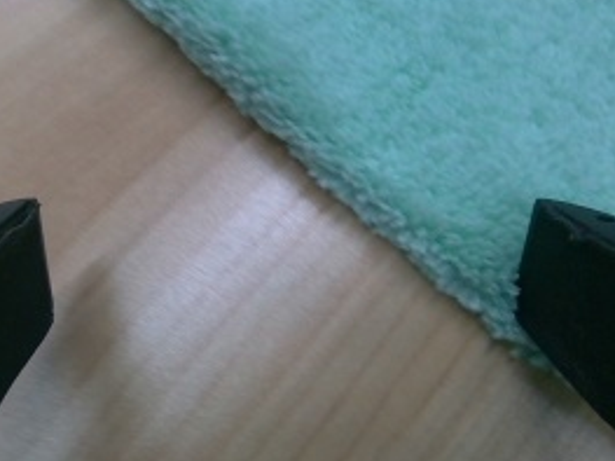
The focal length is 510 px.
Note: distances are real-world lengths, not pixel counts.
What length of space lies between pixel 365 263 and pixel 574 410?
0.048 meters

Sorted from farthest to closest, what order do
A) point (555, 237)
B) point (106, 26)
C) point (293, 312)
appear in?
1. point (106, 26)
2. point (293, 312)
3. point (555, 237)

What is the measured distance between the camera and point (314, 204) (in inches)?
4.46

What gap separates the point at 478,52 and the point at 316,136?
0.134 ft

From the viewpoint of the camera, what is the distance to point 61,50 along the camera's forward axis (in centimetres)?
12.3

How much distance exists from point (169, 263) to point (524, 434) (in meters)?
0.077

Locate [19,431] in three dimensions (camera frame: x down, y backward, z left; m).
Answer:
(0.039, -0.093, 0.056)

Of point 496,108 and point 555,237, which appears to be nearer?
point 555,237

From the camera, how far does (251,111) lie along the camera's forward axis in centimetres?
11.0

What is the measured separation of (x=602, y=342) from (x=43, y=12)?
0.143 m

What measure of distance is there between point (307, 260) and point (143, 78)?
0.061 metres

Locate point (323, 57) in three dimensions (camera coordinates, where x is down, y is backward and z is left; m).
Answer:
(-0.036, -0.108, -0.003)

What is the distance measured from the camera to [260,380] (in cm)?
10.0

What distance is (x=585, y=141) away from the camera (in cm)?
10.8

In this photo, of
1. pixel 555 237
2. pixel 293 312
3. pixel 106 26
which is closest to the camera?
pixel 555 237

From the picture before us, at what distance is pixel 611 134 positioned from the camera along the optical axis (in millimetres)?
109

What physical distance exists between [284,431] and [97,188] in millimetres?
66

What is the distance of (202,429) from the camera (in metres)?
0.096

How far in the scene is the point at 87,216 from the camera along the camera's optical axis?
0.109 meters

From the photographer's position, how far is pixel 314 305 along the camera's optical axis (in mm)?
106

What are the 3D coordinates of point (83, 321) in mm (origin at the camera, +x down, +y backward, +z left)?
(19, -101, 47)

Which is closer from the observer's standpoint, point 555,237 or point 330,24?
point 555,237
